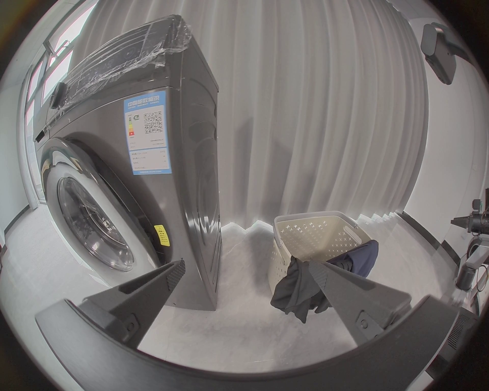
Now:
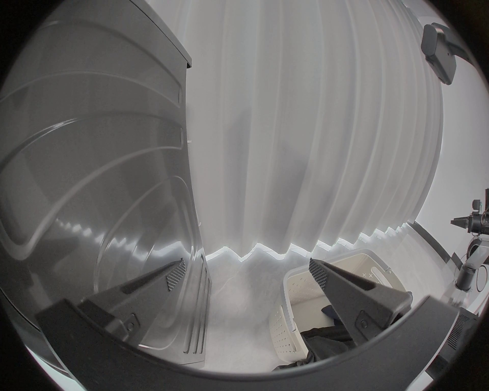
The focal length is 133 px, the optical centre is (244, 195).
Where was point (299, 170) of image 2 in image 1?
[287, 159]
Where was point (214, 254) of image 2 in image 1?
[223, 227]
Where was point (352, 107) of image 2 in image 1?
[326, 113]
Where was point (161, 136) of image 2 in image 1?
[211, 133]
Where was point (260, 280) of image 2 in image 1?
[260, 246]
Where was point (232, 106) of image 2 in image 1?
[241, 115]
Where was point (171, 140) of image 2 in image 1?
[213, 135]
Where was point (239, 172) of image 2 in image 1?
[244, 160]
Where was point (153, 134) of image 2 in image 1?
[210, 132]
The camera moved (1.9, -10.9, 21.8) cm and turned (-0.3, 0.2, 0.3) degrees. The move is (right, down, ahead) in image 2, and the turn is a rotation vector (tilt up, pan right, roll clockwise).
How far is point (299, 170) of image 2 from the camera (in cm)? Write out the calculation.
Match in image 1: (287, 159)
Lens distortion: small
Corrected for the turn = (287, 159) rotated by (0.3, -0.2, -0.3) degrees = (286, 158)
Parallax in x = 286 - 299 = -13 px
Pixels from centre = 286 - 244 = 42 px
Depth = (focal length × move right - pixels from centre × move ahead) / parallax = (133 × 1.9 - 42 × 21.8) / (-13) = (252.7 - 915.6) / (-13) = -662.9 / (-13) = 51.0 cm
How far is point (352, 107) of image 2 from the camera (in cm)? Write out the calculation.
Match in image 1: (326, 113)
Lens distortion: too large to triangulate
Estimated depth ≈ 36.9 cm
